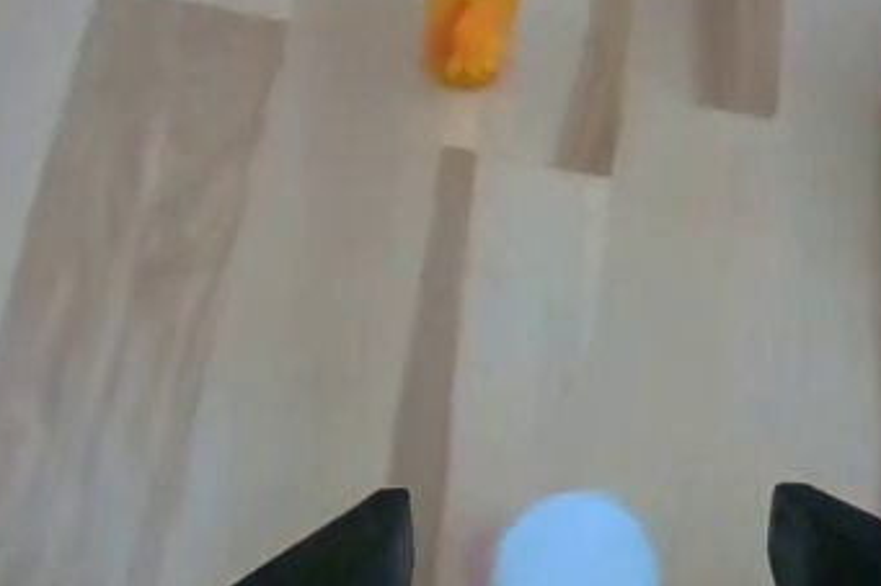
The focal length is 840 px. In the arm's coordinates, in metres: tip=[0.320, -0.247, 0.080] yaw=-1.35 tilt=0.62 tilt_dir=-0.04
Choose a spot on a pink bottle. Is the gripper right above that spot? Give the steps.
Pink bottle: pixel (574, 582)
Going straight down, the gripper lands at: (552, 537)
Offset right in the image ≈ 0.004 m
Offset up in the image ≈ -0.007 m
Image right, in the arm's axes = (cos(yaw), sin(yaw)) = (cos(-1.35), sin(-1.35)) = (0.219, -0.976)
Image up, in the arm's axes = (-sin(yaw), cos(yaw)) = (0.976, 0.219)
Move = offset right × image right + offset up × image up = 0.004 × (0.219, -0.976) + (-0.007) × (0.976, 0.219) = (-0.006, -0.005) m
Target = tip + move = (0.320, -0.247) + (-0.006, -0.005) = (0.314, -0.252) m
Distance to move = √((-0.006)² + (-0.005)²) = 0.008 m
Lined up (within 0.02 m)? 0.008 < 0.02, so yes
